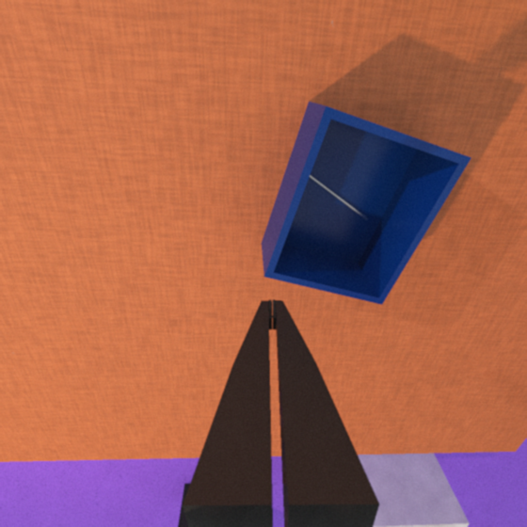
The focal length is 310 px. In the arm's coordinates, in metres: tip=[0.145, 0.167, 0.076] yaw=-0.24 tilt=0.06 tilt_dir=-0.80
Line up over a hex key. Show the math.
Hex key: pixel (338, 197)
Going straight down, the gripper lands at: (261, 208)
Error right in the image: about 0.075 m
Error up in the image: about 0.011 m
Image right, in the arm's axes = (cos(yaw), sin(yaw)) = (cos(-0.24), sin(-0.24)) = (0.971, -0.238)
Image up, in the arm's axes = (-sin(yaw), cos(yaw)) = (0.238, 0.971)
Move = error right * image right + error up * image up = 0.075 * (0.971, -0.238) + 0.011 * (0.238, 0.971) = (0.075, -0.007) m
New position = tip + move = (0.145, 0.167) + (0.075, -0.007) = (0.220, 0.160) m
Distance to move = sqrt(0.075^2 + (-0.007)^2) = 0.075 m
Lined up before the move (within 0.02 m)? 0.075 >= 0.02, so no
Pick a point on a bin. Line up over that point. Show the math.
Bin: pixel (371, 186)
Going straight down, the gripper lands at: (261, 208)
Error right in the image: about 0.107 m
Error up in the image: about 0.019 m
Image right, in the arm's axes = (cos(yaw), sin(yaw)) = (cos(-0.24), sin(-0.24)) = (0.971, -0.238)
Image up, in the arm's axes = (-sin(yaw), cos(yaw)) = (0.238, 0.971)
Move = error right * image right + error up * image up = 0.107 * (0.971, -0.238) + 0.019 * (0.238, 0.971) = (0.108, -0.007) m
New position = tip + move = (0.145, 0.167) + (0.108, -0.007) = (0.253, 0.160) m
Distance to move = sqrt(0.108^2 + (-0.007)^2) = 0.108 m
Lined up before the move (within 0.02 m)? 0.108 >= 0.02, so no
